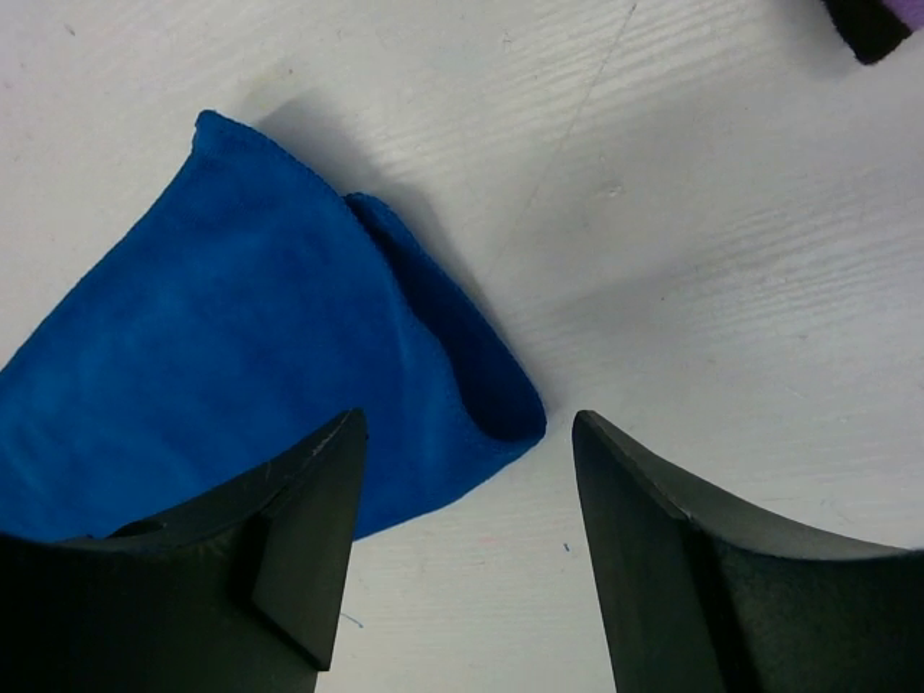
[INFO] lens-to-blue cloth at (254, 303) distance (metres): 0.232
